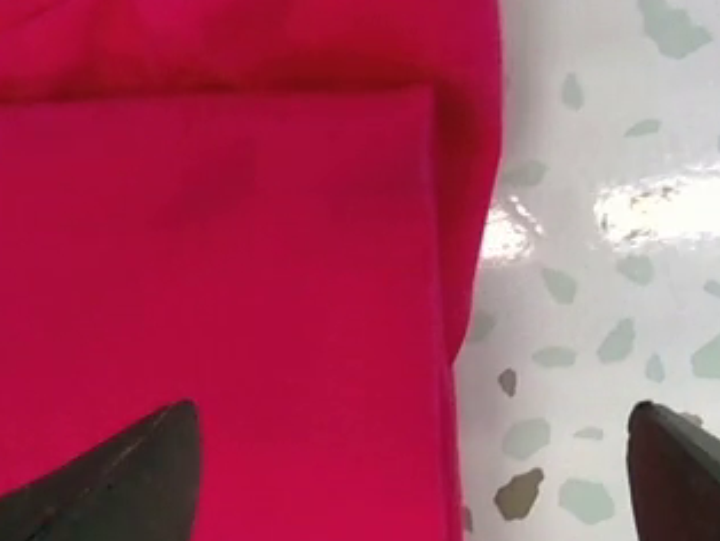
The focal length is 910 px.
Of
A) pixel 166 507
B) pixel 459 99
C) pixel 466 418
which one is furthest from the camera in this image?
pixel 466 418

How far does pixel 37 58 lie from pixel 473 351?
0.132 metres

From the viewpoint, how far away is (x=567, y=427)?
25.3cm

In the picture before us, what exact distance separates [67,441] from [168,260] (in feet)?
0.200

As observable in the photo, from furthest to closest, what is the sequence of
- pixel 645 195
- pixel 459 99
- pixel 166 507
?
pixel 645 195
pixel 459 99
pixel 166 507

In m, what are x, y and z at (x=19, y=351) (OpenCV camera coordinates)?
(-0.083, 0.020, 0.224)

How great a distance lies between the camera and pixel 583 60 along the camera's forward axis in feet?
0.704

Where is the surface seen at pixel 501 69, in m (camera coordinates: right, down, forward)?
(0.031, -0.044, 0.201)

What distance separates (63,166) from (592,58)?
124 millimetres

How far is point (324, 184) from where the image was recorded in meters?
0.196

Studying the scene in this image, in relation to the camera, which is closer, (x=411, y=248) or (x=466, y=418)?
(x=411, y=248)

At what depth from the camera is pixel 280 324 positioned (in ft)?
0.693

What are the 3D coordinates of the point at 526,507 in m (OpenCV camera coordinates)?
(0.050, 0.071, 0.266)

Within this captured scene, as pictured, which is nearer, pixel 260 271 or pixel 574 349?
pixel 260 271

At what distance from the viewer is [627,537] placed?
266 mm

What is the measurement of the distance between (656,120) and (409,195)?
0.069 m

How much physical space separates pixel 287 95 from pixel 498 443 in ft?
0.395

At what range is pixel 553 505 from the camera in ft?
0.867

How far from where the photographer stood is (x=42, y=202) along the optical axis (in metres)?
0.208

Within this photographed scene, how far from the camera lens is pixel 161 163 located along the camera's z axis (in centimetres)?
20.1

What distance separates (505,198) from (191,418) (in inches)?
4.40

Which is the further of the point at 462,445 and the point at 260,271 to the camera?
the point at 462,445

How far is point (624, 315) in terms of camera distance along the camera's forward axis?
0.780ft
